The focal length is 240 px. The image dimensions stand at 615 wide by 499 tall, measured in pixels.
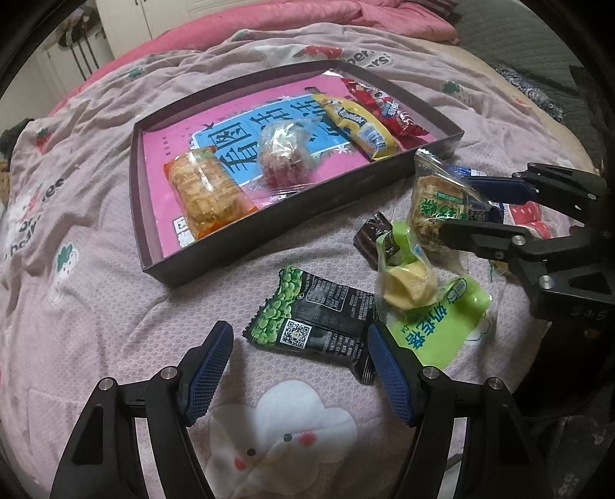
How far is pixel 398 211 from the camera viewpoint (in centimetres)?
16.8

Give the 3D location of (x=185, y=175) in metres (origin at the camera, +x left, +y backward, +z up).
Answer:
(0.086, -0.149, 0.064)

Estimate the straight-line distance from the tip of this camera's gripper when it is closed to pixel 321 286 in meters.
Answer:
0.024

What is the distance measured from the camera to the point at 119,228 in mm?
162

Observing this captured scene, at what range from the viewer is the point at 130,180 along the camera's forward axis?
0.486 feet

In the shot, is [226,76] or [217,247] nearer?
[217,247]

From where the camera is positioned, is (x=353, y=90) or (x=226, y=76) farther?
(x=226, y=76)

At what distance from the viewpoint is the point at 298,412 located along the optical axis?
0.367 ft

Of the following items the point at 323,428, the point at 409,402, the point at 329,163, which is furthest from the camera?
the point at 329,163

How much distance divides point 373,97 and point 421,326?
0.230 m

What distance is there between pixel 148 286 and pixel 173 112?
0.223 meters

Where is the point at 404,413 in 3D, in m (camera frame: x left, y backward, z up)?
(-0.035, -0.064, -0.051)

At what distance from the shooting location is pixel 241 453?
98 millimetres

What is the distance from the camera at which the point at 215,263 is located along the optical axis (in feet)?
0.467

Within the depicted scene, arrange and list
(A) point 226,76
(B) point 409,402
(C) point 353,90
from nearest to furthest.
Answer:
(B) point 409,402 < (C) point 353,90 < (A) point 226,76

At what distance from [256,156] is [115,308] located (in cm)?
16.8

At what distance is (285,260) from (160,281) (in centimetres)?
8.0

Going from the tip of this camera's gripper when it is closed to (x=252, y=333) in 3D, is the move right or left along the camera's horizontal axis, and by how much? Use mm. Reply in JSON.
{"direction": "left", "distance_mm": 27}

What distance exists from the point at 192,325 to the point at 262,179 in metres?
0.121

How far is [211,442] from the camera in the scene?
0.326ft

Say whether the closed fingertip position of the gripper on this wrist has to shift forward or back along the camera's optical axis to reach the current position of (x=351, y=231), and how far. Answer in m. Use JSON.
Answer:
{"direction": "forward", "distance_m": 0.029}

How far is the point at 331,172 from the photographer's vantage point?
0.591 feet

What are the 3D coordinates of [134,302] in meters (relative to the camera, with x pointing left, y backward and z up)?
(0.114, -0.130, -0.027)

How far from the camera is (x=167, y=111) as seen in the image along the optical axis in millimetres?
211

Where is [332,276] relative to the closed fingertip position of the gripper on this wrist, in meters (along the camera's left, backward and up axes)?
(-0.019, -0.016, 0.026)

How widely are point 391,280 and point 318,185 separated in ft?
0.229

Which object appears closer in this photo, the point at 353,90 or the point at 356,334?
the point at 356,334
